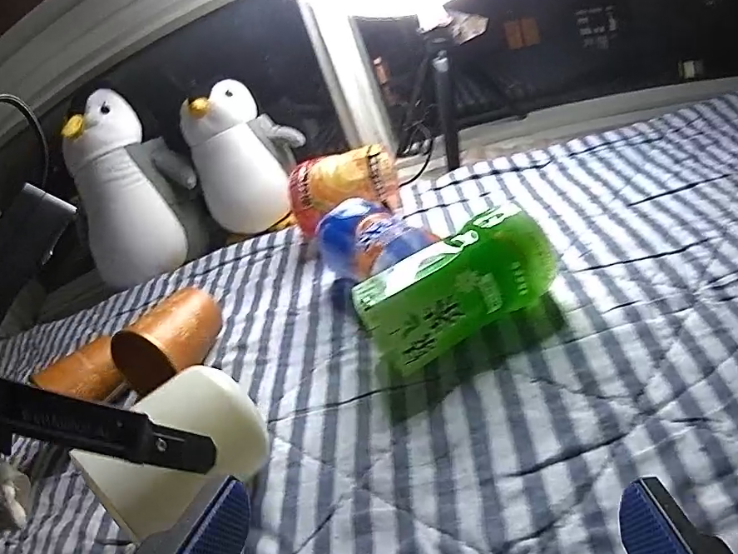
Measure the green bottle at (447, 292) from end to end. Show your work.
True size ≈ 11.9 cm
Opposite edges: (373, 336), (544, 236)
Size in the image = √((544 − 373)² + (336 − 236)²) = 198 px
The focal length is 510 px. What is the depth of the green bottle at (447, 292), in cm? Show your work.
Distance = focal length × true size ÷ size in the image = 510 × 11.9 ÷ 198 = 30.7 cm
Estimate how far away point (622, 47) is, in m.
0.610
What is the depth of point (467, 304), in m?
0.296
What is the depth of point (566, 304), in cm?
32.5
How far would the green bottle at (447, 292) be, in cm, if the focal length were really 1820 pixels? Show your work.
Distance = focal length × true size ÷ size in the image = 1820 × 11.9 ÷ 198 = 109.4 cm
